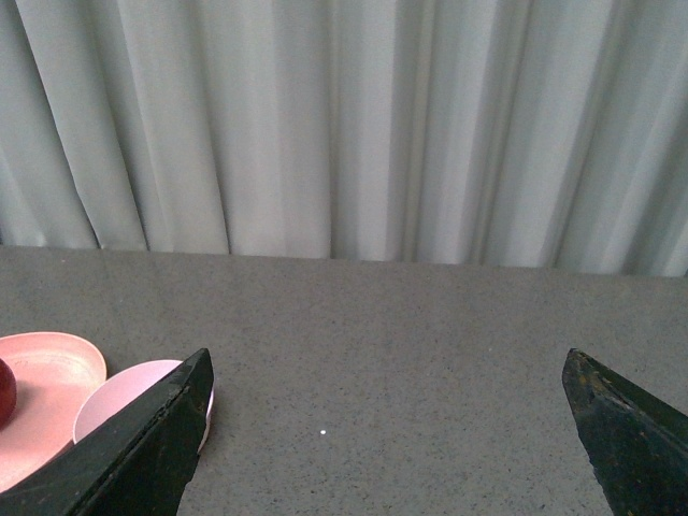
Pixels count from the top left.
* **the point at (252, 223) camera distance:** 71.2 cm
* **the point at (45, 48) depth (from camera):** 55.5 cm
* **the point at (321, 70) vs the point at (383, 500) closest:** the point at (383, 500)
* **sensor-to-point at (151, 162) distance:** 63.2 cm
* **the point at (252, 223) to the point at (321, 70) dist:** 26.4 cm
